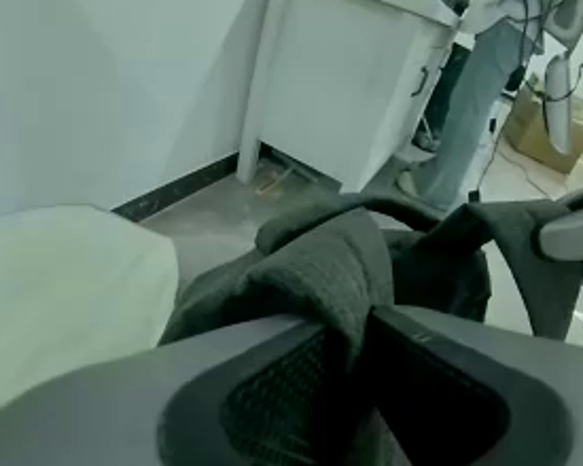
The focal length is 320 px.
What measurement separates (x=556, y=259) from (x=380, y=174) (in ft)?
4.664

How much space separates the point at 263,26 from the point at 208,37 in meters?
0.194

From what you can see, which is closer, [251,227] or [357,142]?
[357,142]

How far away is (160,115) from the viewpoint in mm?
805

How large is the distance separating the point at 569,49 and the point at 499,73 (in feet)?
0.984

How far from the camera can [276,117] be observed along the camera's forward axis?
3.352 feet

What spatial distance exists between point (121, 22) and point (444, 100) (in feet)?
5.728

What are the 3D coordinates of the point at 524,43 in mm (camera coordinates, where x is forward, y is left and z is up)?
(864, -892, 701)

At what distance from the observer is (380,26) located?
2.212 feet

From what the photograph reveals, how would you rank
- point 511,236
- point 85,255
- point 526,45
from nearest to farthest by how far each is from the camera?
point 511,236 < point 85,255 < point 526,45

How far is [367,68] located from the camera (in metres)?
0.761

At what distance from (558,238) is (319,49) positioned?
0.850 m

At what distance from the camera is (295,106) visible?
3.141 feet

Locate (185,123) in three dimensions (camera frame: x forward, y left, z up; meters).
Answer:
(0.897, 0.320, 0.307)

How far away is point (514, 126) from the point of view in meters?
2.231

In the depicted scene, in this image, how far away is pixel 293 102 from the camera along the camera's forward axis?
37.55 inches

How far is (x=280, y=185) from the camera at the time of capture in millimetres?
1272

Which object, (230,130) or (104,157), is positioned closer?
(104,157)

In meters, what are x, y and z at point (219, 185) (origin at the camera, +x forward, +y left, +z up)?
(1.199, 0.273, 0.172)

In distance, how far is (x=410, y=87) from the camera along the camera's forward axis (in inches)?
35.47

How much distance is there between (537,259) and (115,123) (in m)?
0.844

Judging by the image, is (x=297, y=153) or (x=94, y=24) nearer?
(x=94, y=24)

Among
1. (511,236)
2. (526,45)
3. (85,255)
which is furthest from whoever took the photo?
(526,45)
